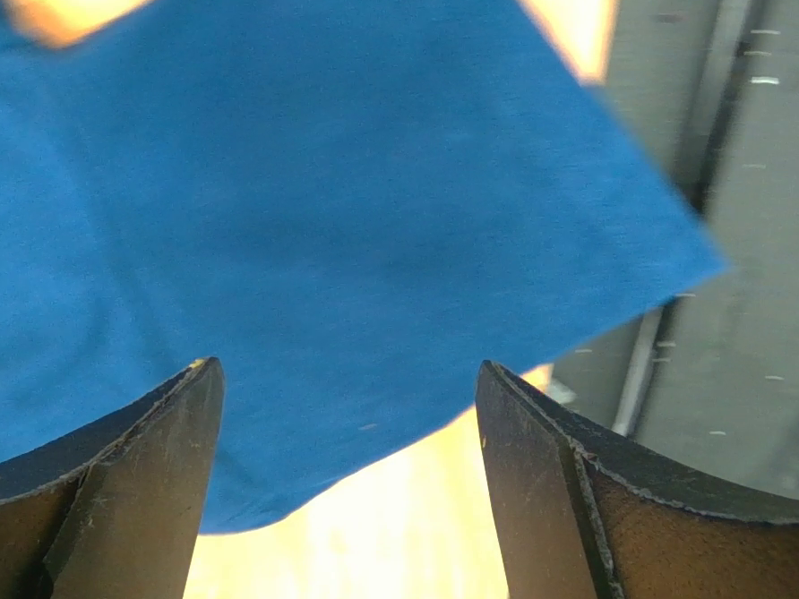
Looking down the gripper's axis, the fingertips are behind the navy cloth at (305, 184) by 0.07 metres.
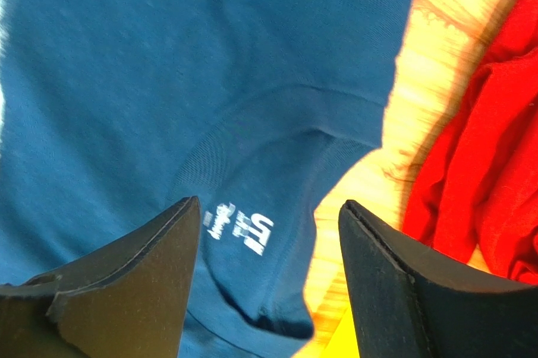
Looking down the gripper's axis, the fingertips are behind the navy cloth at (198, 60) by 0.07 metres.
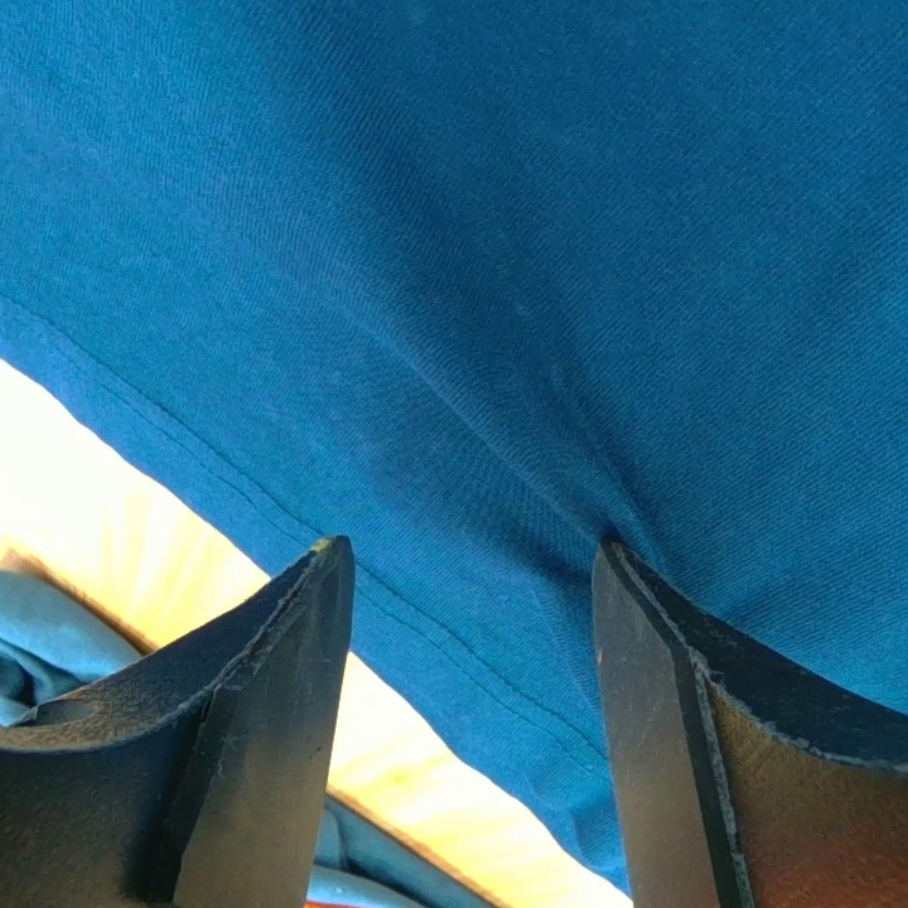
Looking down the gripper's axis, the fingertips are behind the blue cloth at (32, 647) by 0.03 metres.
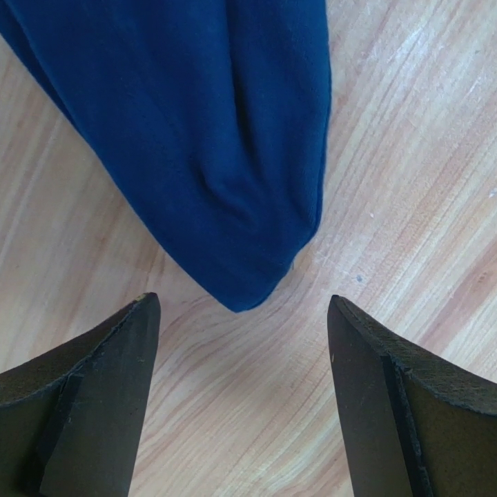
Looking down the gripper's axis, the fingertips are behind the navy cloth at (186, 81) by 0.05 metres.
